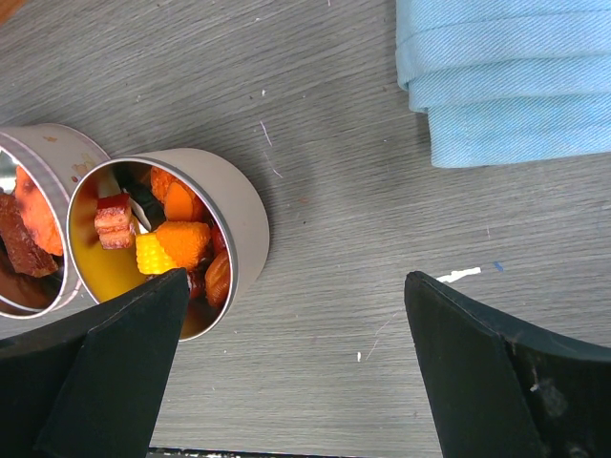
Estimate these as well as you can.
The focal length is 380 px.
I'm aiming for the food at column 36, row 215: left or right from here?
A) left
B) right
A
Give me the side offset to the orange chunk at column 183, row 240, measured from the fingertips.
A) left: 71 millimeters
B) right: 71 millimeters
A
What's the forward offset of the food at column 36, row 215 from the fingertips along the tool axis?
A) 187 millimeters
B) 109 millimeters
C) 318 millimeters
B
how far forward along the gripper's axis is the orange chunk at column 183, row 240 relative to the finger tips
A) 64 millimeters
B) 101 millimeters
A
